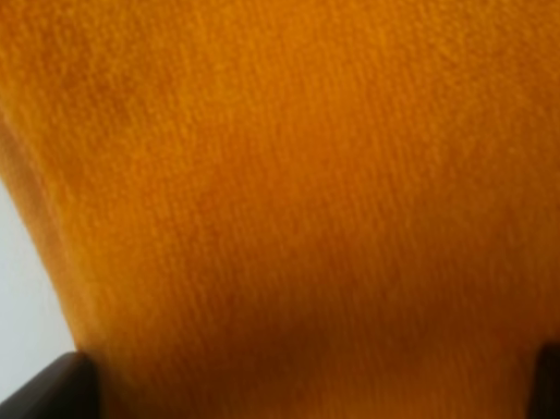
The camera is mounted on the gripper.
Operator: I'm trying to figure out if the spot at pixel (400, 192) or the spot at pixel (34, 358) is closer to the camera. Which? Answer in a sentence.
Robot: I'd say the spot at pixel (400, 192).
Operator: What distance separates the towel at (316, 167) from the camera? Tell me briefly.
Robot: 11.1 cm.
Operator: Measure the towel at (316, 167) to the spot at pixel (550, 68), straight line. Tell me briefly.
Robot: Close to 4.1 cm.
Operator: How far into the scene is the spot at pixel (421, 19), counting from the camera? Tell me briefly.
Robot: Somewhere near 10.7 cm.
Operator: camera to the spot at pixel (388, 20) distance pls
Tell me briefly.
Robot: Depth: 10.8 cm.
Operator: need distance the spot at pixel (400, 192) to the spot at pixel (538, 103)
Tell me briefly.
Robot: About 2.7 cm.
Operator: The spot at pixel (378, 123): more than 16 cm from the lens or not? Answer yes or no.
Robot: no
